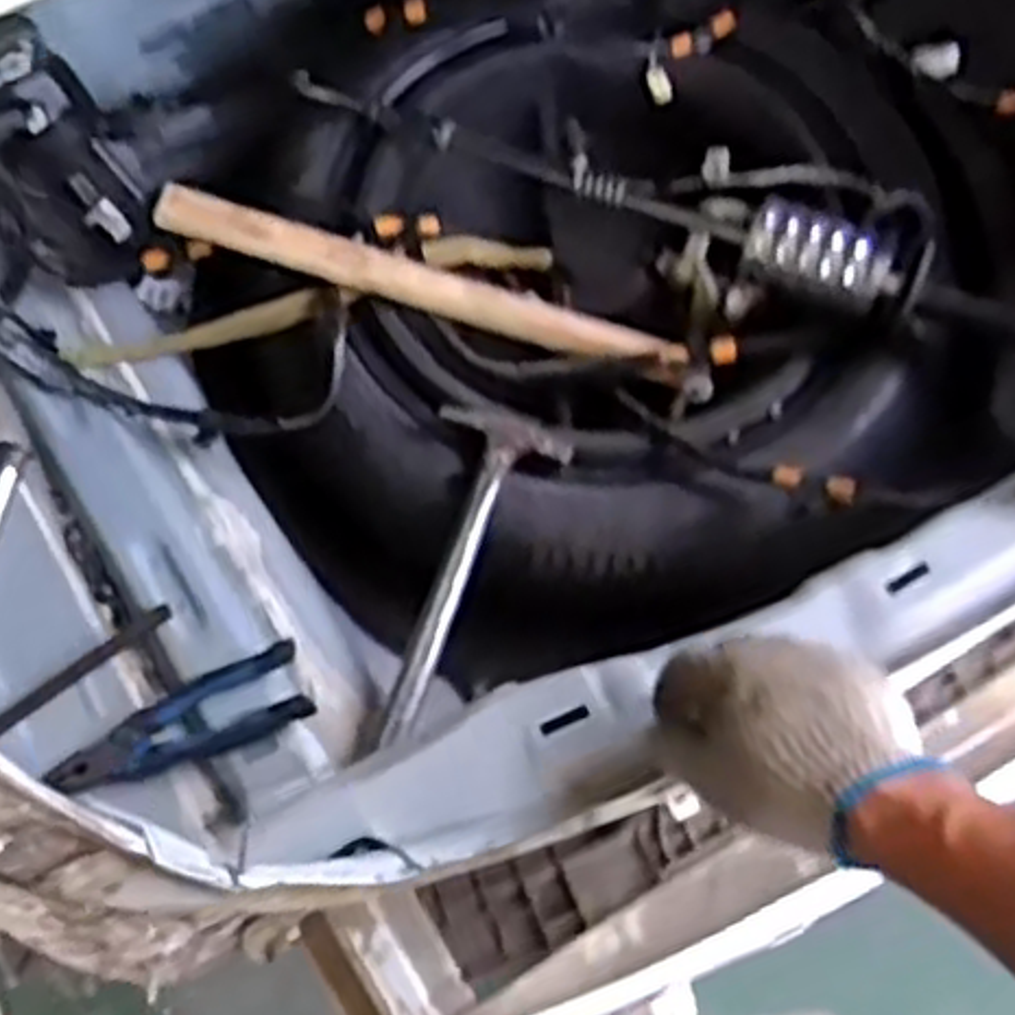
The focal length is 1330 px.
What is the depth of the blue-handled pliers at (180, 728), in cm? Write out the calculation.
Edge pixels: (63, 793), (303, 694)
Physical size across the line of sight ≈ 17.6 cm
Apparent size = sqrt((303 - 63)^2 + (793 - 694)^2) = 260 px
Distance = focal length * physical size / apparent size = 1330 * 17.6 / 260 = 90.0 cm
